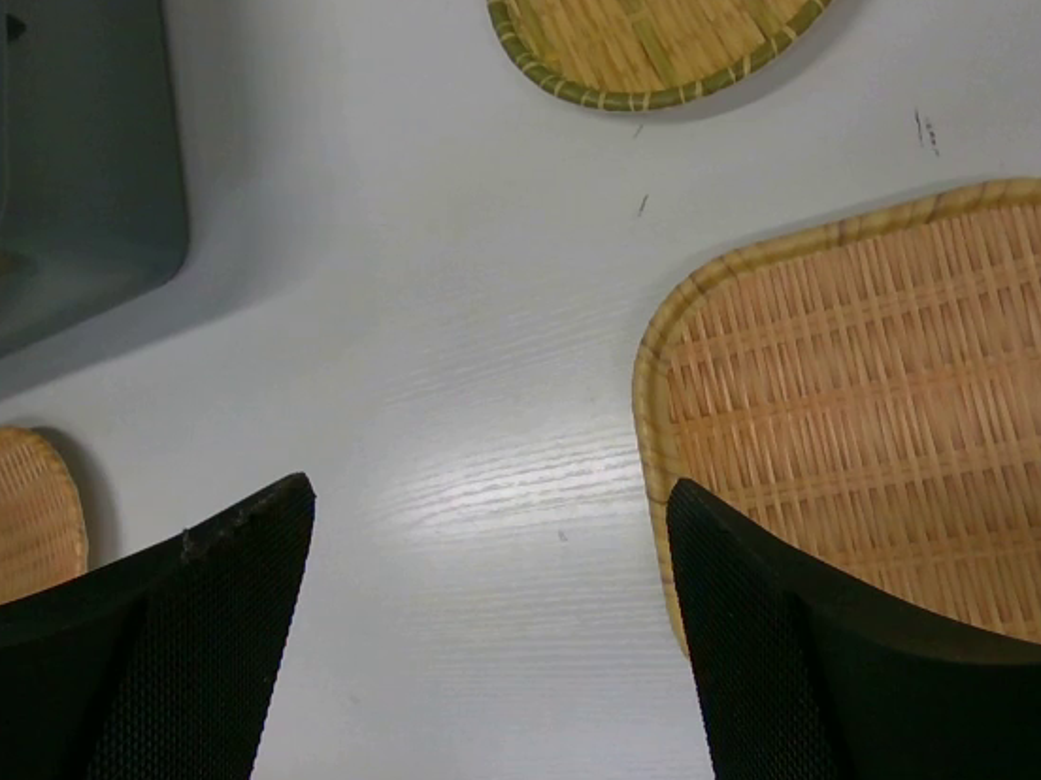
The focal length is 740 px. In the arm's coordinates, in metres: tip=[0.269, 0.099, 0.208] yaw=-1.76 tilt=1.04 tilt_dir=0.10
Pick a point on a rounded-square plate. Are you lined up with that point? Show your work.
Rounded-square plate: at (917, 424)
Going straight down, the gripper lands at: (704, 485)
Error right in the image ≈ 0.084 m
Error up in the image ≈ 0.024 m
Image right, in the arm's axes = (cos(yaw), sin(yaw)) = (cos(-1.76), sin(-1.76)) = (-0.188, -0.982)
Image up, in the arm's axes = (-sin(yaw), cos(yaw)) = (0.982, -0.188)
Move = error right * image right + error up * image up = 0.084 * (-0.188, -0.982) + 0.024 * (0.982, -0.188) = (0.008, -0.087) m
Goal = tip + move = (0.269, 0.099) + (0.008, -0.087) = (0.277, 0.012) m
Length of the move = sqrt(0.008^2 + (-0.087)^2) = 0.087 m
Lined up (within 0.02 m)? 0.087 >= 0.02, so no
